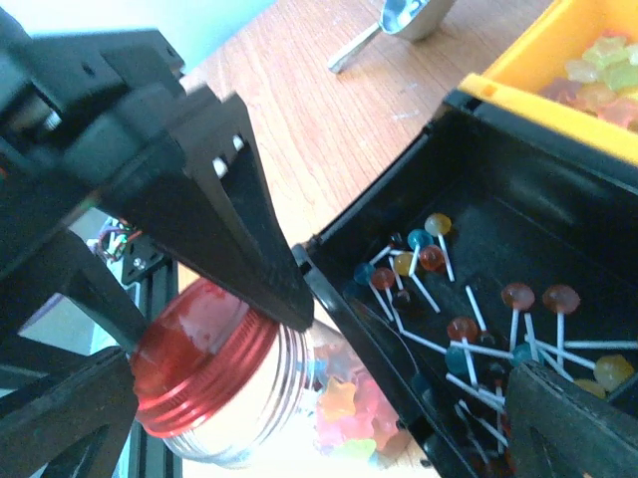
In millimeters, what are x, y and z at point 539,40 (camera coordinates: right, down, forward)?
(128, -115, 225)

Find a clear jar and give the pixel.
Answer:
(289,388)

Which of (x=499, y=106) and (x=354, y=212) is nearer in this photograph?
(x=499, y=106)

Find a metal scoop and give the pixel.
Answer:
[404,15]

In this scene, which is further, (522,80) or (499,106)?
(522,80)

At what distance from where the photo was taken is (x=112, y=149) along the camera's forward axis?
0.076m

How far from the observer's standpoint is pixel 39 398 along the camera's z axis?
0.064 m

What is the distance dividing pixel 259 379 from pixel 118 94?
87 mm

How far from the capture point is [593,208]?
156mm

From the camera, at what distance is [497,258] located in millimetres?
219

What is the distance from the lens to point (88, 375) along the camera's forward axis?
7.5 centimetres

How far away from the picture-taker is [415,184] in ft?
0.805

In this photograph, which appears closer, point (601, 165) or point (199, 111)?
point (199, 111)

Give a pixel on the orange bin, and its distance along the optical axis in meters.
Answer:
(558, 40), 0.229 meters

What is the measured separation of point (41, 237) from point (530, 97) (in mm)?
183

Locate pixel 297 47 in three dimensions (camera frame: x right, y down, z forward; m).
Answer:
(-0.026, -0.227, 0.462)

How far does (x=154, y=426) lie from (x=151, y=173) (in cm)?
8.4

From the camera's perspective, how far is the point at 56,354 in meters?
0.129

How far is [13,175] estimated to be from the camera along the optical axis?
8.0 cm

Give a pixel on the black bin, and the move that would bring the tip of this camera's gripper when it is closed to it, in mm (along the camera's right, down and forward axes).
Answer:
(419, 169), offset (60, -76, 145)

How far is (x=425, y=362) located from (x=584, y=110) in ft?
0.571
